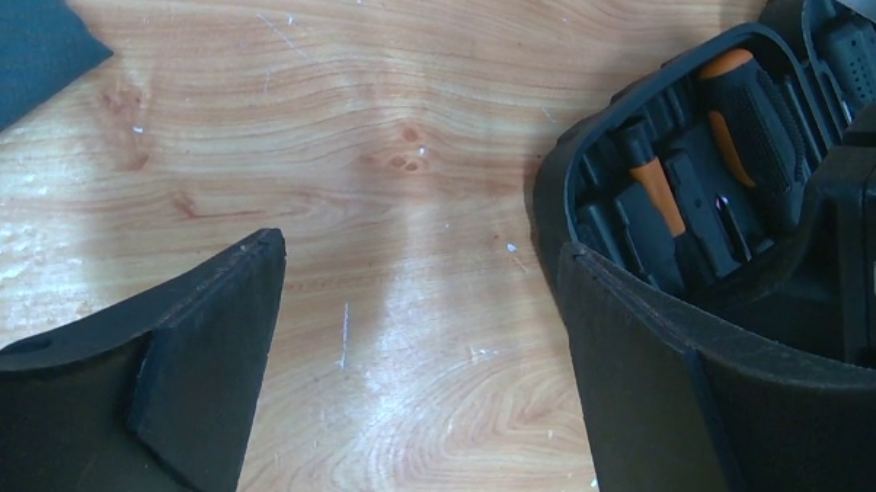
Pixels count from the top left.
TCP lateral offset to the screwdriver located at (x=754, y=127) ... Right 13.5 centimetres.
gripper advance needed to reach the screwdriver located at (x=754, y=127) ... 8.6 centimetres.
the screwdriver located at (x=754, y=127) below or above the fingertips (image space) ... Above.
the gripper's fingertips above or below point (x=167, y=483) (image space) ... Above.
